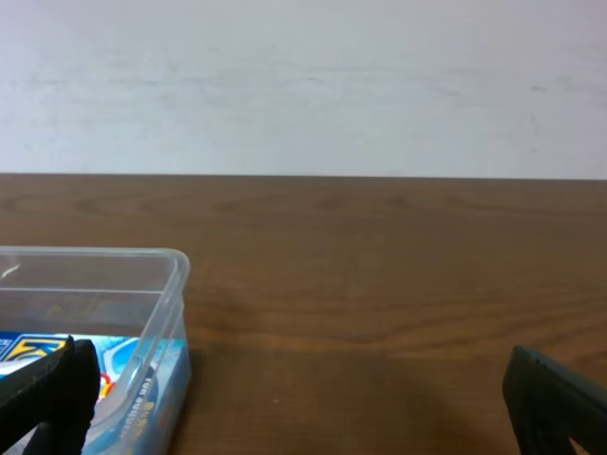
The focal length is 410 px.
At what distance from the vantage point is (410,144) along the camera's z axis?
22.82 inches

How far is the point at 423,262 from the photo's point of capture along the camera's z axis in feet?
1.393

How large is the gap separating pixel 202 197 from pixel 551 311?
1.399 feet

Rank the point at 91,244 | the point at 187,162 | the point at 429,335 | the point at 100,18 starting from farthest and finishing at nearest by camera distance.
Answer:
the point at 187,162 → the point at 100,18 → the point at 91,244 → the point at 429,335

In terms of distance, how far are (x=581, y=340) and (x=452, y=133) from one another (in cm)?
32.6

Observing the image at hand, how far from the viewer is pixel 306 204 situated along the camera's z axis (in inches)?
21.24

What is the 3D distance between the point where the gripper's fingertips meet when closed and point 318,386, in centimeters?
21.6

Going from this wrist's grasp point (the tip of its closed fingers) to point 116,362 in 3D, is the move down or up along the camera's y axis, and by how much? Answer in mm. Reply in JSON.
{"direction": "down", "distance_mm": 56}

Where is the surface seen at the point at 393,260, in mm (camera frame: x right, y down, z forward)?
(94, 35, 428)

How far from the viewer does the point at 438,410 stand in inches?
10.89

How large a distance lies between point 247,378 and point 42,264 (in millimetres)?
163

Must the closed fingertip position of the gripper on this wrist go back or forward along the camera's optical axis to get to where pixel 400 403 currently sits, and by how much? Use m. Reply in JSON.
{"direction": "forward", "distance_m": 0.187}

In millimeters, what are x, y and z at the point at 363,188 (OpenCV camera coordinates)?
(84, -54, 579)

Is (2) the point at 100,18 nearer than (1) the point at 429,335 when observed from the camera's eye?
No

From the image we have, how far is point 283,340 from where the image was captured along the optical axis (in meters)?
0.334

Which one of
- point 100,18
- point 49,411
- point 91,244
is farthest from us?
point 100,18

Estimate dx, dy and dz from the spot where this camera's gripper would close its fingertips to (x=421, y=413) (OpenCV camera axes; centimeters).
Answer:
(8.0, 9.1, 18.0)

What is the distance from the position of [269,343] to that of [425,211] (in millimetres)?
282

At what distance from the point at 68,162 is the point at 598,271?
71.3 cm

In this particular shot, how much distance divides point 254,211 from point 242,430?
0.301 meters

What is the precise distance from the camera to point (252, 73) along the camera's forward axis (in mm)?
548

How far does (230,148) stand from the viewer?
1.980 ft

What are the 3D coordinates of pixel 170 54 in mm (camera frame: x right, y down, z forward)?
(-178, -230, 543)

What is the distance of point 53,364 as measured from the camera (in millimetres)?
79

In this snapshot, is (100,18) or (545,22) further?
(100,18)

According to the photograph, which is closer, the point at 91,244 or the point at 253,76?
the point at 91,244

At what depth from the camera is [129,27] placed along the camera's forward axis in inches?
20.86
